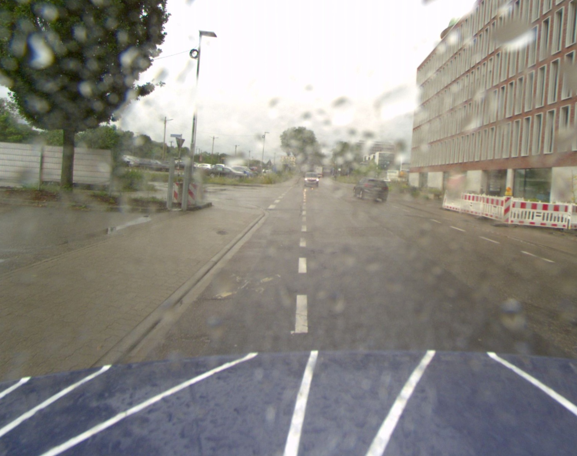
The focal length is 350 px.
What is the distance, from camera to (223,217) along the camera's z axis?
11.7 meters

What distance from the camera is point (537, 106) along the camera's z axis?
73.9ft

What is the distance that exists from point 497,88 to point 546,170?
8.63 m

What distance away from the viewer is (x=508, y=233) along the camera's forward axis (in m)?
11.4

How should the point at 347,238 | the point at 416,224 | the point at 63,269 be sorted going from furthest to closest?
the point at 416,224 > the point at 347,238 > the point at 63,269

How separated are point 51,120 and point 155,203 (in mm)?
3954

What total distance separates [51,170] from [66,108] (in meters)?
3.02

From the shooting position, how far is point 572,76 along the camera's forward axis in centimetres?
1941

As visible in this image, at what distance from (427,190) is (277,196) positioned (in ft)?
60.2

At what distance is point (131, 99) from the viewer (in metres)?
10.9

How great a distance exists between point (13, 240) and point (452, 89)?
4436 cm

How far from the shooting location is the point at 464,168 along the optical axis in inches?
1400

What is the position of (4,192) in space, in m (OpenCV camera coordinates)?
(-10.33, -1.41, 13.49)

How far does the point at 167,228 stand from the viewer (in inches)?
353

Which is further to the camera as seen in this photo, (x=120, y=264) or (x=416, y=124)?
(x=416, y=124)

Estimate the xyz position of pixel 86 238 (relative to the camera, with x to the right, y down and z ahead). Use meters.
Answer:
(-3.92, 0.16, 7.22)

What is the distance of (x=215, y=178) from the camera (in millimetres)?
35551

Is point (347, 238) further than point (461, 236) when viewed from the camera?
No

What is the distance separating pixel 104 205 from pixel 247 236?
5080 millimetres

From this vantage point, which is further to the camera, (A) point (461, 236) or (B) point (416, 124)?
(B) point (416, 124)

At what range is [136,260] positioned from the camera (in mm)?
6121

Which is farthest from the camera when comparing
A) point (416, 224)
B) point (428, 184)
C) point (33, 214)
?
point (428, 184)

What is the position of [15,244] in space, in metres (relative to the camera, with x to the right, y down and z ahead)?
(-4.80, 0.23, 6.64)
